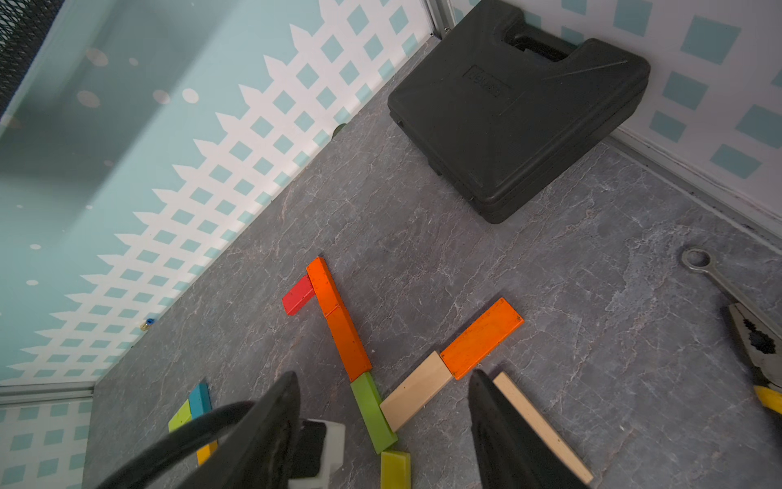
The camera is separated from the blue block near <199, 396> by 47.0 centimeters.
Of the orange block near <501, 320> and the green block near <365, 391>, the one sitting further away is the green block.
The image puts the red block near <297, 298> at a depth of 43.1 centimeters.
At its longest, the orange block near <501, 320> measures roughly 9.0 centimeters.
